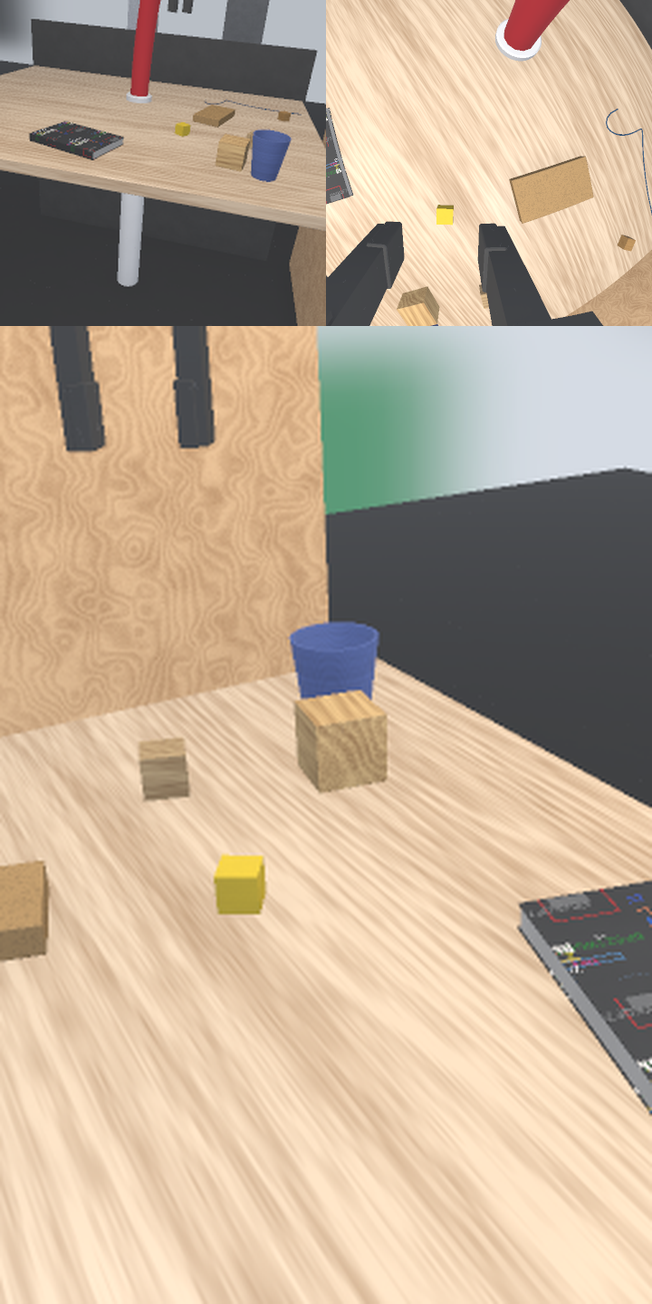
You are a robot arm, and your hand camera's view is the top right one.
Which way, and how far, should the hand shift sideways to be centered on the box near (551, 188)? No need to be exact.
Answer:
right 179 millimeters
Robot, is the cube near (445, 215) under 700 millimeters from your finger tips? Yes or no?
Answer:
yes
